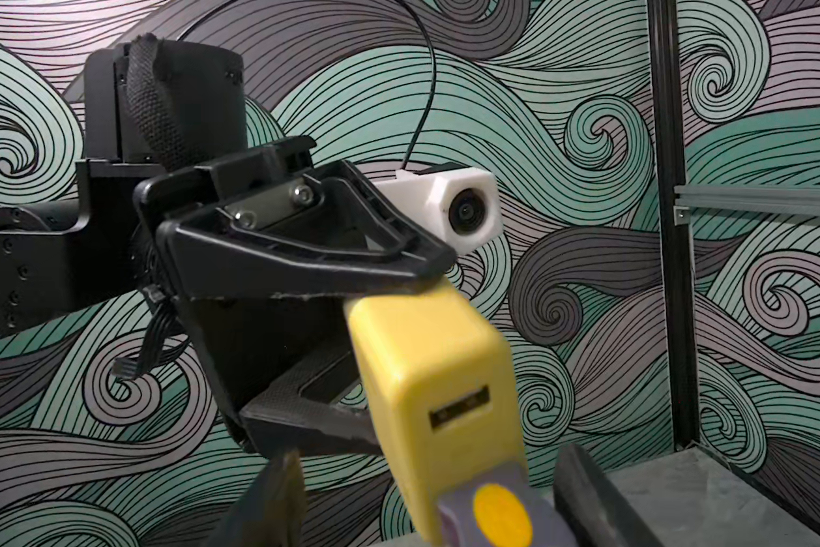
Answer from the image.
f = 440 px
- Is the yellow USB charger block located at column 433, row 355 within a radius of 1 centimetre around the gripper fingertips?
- Nope
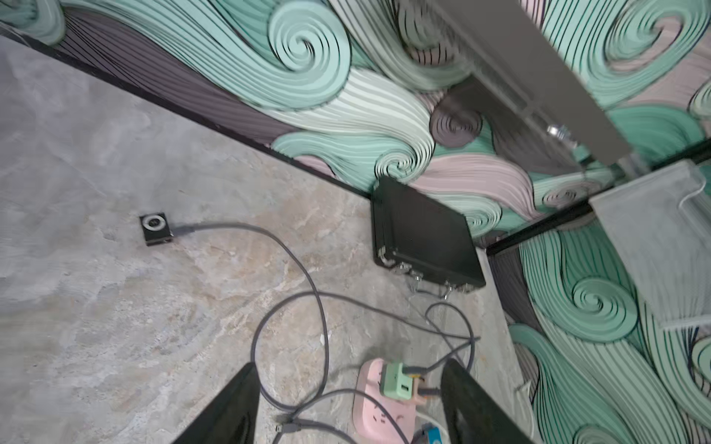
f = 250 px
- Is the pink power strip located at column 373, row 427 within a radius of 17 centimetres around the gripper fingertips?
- Nope
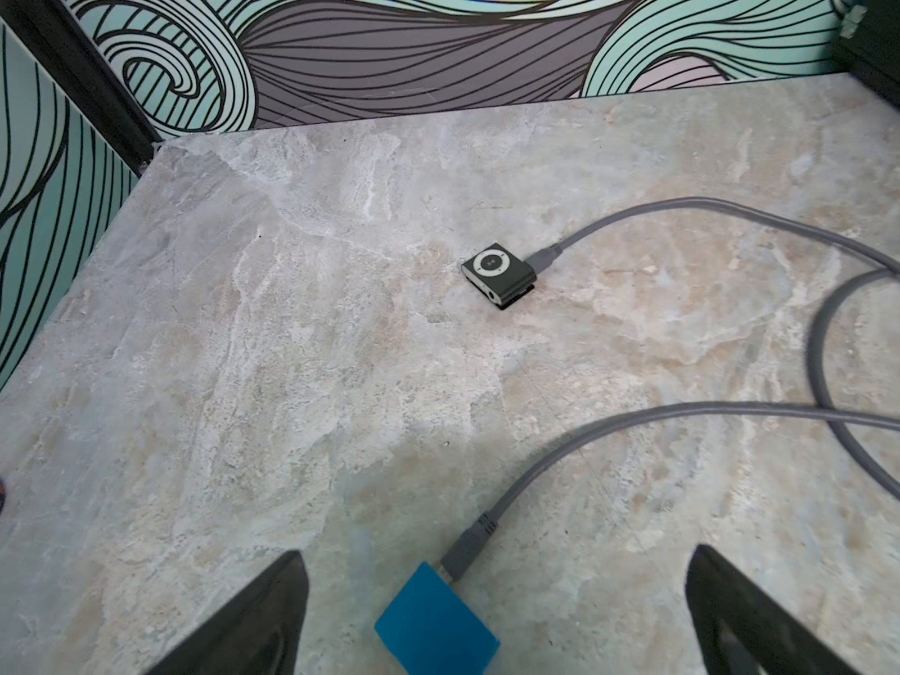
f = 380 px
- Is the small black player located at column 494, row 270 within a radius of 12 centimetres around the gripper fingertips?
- Nope
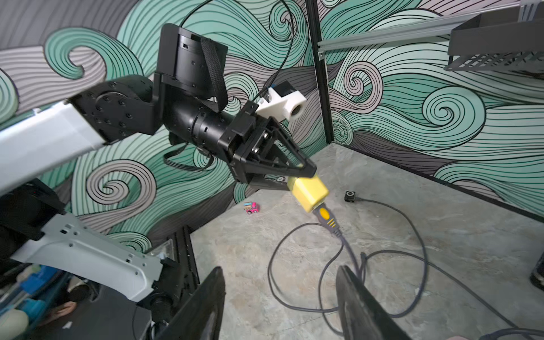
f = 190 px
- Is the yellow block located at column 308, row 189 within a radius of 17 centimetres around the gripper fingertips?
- Yep
